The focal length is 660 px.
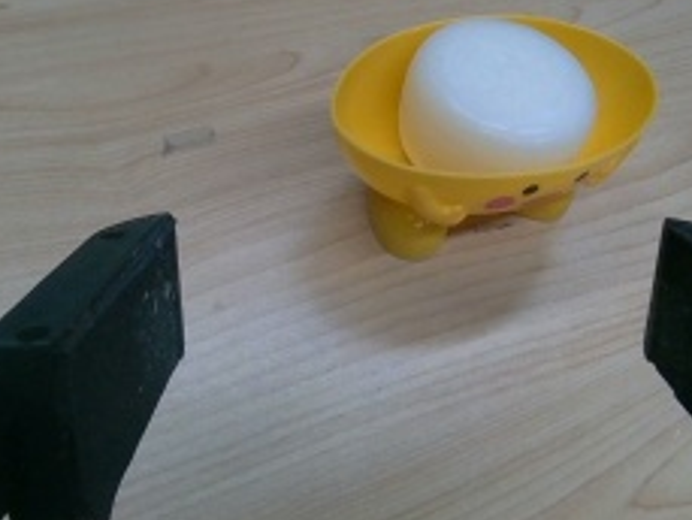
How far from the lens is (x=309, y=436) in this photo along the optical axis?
0.207m

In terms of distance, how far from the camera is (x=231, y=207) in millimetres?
248

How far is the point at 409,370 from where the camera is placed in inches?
8.84

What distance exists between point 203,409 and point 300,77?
0.155 m

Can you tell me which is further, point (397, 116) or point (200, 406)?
point (397, 116)

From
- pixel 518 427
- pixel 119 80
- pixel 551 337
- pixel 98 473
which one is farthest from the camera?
pixel 119 80

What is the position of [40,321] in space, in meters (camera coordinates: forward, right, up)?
(0.069, -0.032, -0.006)

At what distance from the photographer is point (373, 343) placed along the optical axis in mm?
227

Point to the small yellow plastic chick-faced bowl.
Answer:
(412,225)

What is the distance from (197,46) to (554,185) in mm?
172

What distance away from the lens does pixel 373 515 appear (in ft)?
0.650

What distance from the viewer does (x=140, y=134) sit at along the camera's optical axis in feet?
0.851

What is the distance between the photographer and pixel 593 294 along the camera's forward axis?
9.93 inches

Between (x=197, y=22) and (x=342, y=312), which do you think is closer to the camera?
(x=342, y=312)

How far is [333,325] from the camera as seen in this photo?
229 millimetres

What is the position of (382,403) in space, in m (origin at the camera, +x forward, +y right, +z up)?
(0.217, 0.012, -0.046)

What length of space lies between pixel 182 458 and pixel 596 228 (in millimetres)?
183
